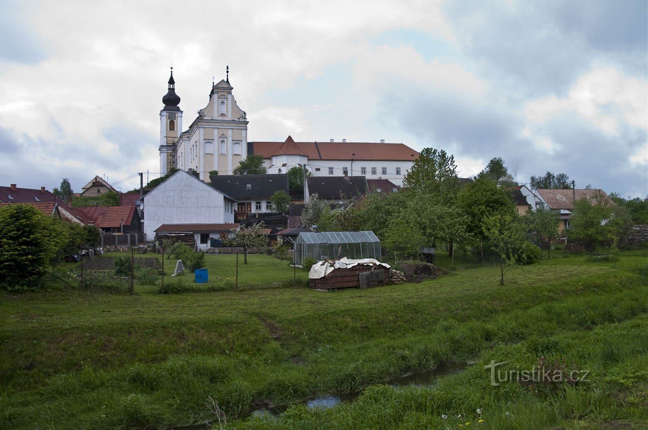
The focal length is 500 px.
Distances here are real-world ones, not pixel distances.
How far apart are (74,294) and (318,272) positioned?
33.9ft

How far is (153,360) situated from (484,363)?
347 inches

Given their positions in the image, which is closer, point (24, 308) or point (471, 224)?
point (24, 308)

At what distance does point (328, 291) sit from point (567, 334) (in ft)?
33.2

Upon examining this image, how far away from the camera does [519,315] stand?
1912 centimetres

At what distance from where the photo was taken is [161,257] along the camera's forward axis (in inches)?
1554

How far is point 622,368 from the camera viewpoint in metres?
11.6

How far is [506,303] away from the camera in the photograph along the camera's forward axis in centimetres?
2075

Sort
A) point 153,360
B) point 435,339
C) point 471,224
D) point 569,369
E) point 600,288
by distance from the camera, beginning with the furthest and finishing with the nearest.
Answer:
point 471,224, point 600,288, point 435,339, point 153,360, point 569,369

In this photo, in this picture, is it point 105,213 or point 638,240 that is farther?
point 105,213

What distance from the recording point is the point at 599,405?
9148 millimetres

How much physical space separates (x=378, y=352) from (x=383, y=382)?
5.92 feet

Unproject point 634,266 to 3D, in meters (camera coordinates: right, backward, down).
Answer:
(17.98, -29.20, 2.97)

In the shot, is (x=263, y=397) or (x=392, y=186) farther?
(x=392, y=186)

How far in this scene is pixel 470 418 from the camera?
9453mm

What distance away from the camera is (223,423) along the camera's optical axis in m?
10.7

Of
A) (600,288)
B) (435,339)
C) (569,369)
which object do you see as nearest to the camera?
(569,369)

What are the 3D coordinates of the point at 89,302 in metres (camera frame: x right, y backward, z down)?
(-8.23, -17.70, 3.09)

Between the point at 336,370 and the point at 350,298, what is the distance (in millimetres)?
7795

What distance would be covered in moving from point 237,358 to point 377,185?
66.7 metres

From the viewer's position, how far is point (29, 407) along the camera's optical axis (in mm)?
10742

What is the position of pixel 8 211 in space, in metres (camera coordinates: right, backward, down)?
(-12.10, -19.38, -0.15)

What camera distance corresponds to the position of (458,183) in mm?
47250
